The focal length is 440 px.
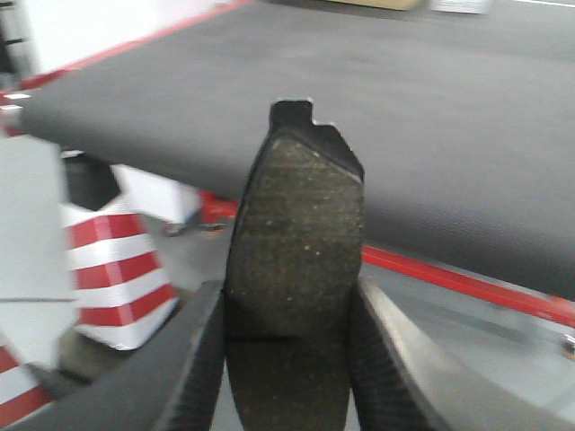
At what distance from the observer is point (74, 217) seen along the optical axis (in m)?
1.08

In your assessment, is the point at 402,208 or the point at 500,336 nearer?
the point at 402,208

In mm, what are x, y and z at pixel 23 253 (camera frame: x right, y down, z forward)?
(-1007, 201, 1708)

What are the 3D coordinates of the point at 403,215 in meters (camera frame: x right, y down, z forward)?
(0.152, 0.019, 0.578)

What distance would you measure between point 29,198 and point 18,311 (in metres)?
0.70

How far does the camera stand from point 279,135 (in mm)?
115

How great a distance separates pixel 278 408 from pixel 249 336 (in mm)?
31

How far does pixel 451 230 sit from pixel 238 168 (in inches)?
12.62

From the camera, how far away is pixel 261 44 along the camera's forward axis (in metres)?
1.09

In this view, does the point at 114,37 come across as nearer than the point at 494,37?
No

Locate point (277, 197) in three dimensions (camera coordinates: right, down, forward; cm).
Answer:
(-0.3, -0.1, 11.7)

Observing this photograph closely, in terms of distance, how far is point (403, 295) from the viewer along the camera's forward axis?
61.15 inches

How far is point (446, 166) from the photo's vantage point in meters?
0.64

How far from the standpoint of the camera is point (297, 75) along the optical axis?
0.93 meters

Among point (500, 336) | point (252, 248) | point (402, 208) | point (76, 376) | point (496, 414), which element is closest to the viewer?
point (496, 414)

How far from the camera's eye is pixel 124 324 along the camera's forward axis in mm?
1186

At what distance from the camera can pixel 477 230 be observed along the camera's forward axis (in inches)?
21.26

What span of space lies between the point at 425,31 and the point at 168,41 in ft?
2.14

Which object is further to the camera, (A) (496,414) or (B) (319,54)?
(B) (319,54)

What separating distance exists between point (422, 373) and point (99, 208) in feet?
3.47

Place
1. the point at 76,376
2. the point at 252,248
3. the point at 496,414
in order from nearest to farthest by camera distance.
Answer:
the point at 496,414 < the point at 252,248 < the point at 76,376

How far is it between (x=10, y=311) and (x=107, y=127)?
1.04 meters

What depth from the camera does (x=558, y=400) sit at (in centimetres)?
124.0
